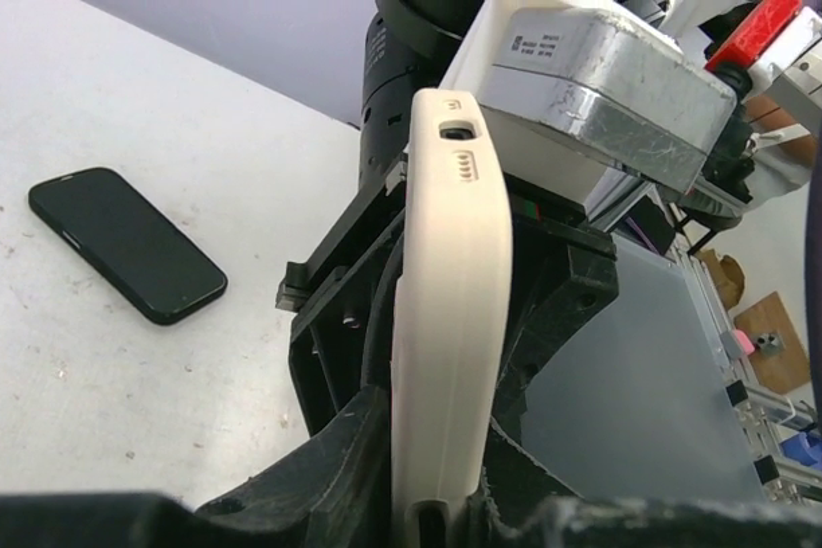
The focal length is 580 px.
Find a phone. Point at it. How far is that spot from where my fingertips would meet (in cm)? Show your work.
Where the fingertips would meet: at (424, 395), depth ~ 14.9 cm
Phone: at (85, 202), depth ~ 45.8 cm
Forward = object depth - fingertip depth = 45.8 - 14.9 = 30.9 cm
Right of the fingertips ~ -28.0 cm
Down from the fingertips ~ -11.8 cm
Straight-line distance = sqrt(forward**2 + right**2 + down**2) = sqrt(30.9**2 + (-28.0)**2 + (-11.8)**2) = 43.3 cm
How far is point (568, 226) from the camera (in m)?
0.17
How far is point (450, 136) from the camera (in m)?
0.09
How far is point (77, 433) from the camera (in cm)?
37.1
